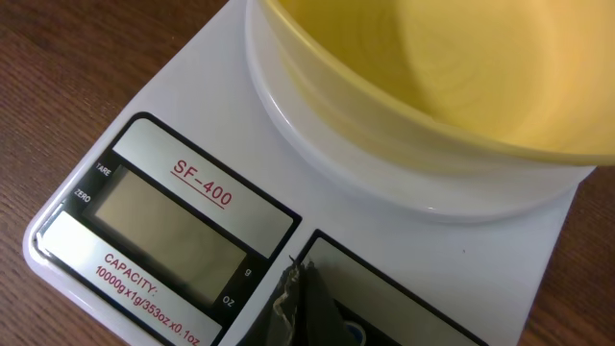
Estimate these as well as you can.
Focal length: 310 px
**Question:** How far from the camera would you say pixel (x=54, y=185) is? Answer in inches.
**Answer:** The camera sees pixel (x=54, y=185) at a depth of 4.7 in.

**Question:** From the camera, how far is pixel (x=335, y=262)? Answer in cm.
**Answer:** The depth of pixel (x=335, y=262) is 10.0 cm.

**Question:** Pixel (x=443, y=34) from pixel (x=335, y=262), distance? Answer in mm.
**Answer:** Pixel (x=443, y=34) and pixel (x=335, y=262) sit about 86 mm from each other.

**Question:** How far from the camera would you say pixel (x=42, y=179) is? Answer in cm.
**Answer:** The distance from the camera to pixel (x=42, y=179) is 11.9 cm.

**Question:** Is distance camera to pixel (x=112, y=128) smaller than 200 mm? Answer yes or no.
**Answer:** yes

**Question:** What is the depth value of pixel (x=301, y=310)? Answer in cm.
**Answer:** Pixel (x=301, y=310) appears at a camera distance of 6.7 cm.

